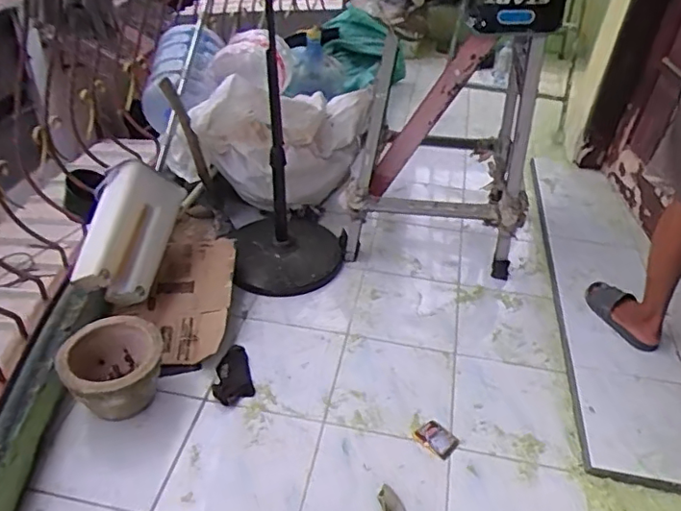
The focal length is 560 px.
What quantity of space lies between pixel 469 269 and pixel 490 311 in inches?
16.26

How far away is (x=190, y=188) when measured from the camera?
1.985 metres

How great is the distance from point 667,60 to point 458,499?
1.710 metres

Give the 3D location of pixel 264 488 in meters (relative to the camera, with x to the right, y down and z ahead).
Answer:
(-0.169, 0.515, 1.244)

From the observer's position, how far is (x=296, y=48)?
2463 mm

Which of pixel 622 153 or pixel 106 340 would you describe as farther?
pixel 622 153

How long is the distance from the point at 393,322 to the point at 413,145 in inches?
20.67

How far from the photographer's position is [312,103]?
73.58 inches

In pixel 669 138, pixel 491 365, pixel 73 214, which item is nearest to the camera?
pixel 669 138

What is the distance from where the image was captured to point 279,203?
5.770 ft

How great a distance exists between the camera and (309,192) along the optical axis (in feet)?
6.623

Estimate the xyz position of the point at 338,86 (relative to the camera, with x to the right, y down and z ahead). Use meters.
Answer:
(-0.010, -0.702, 2.344)

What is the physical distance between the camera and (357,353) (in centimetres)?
154.0

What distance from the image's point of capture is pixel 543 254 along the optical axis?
6.199 feet

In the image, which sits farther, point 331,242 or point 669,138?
point 331,242

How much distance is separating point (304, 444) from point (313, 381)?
182 millimetres

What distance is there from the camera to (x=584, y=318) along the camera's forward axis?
1636 mm

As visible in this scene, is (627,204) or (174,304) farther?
(627,204)

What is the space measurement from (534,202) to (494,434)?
1.134 meters

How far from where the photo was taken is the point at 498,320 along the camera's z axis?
5.450 feet

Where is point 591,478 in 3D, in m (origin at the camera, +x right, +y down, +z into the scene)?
(0.550, 0.491, 1.237)

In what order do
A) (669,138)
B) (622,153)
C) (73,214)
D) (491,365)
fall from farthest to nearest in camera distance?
1. (622,153)
2. (73,214)
3. (491,365)
4. (669,138)

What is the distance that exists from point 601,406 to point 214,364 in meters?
0.988
